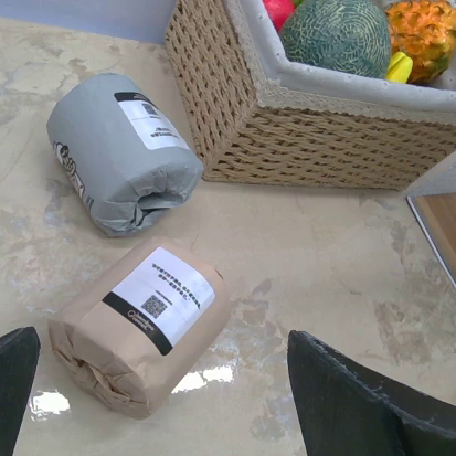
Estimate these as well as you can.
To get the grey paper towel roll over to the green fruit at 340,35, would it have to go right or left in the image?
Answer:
right
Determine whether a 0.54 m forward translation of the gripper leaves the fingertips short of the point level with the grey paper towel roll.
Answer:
No.
